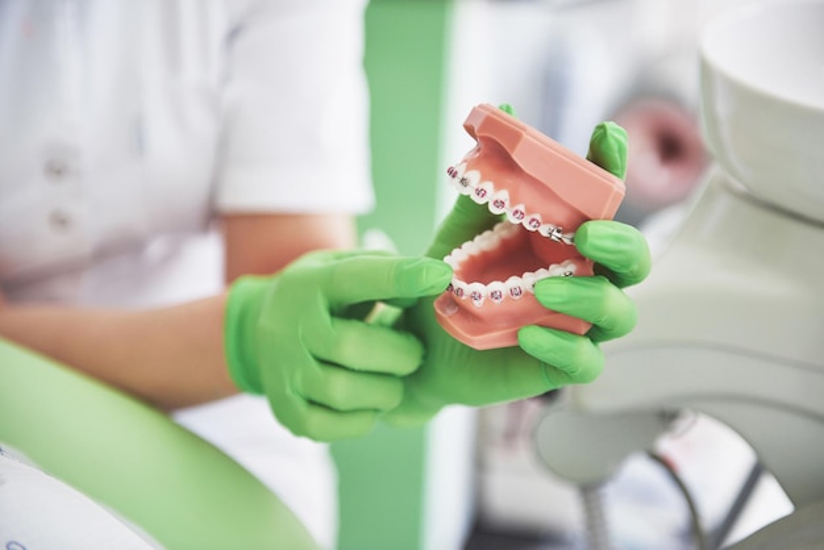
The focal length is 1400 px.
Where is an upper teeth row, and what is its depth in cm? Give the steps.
Location: (502, 203)
Endpoints: (446, 170), (570, 244)
Size in pixels = sqrt((570 - 446)^2 + (244 - 170)^2) = 144 px
Physical size ≈ 6.6 cm
Depth = focal length * physical size / size in pixels = 1400 * 6.6 / 144 = 64.2 cm
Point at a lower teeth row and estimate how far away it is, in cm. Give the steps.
Location: (507, 286)
Endpoints: (456, 296), (574, 270)
Size in pixels = sqrt((574 - 456)^2 + (296 - 270)^2) = 121 px
Physical size ≈ 5.7 cm
Depth = focal length * physical size / size in pixels = 1400 * 5.7 / 121 = 66.0 cm
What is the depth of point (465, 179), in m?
0.647
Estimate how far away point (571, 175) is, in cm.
62.5
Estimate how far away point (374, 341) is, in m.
0.733
